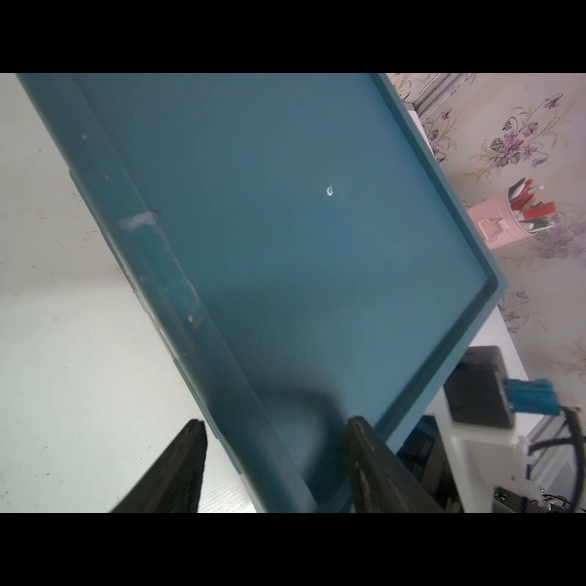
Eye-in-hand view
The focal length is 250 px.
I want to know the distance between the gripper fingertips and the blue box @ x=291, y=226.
80 mm

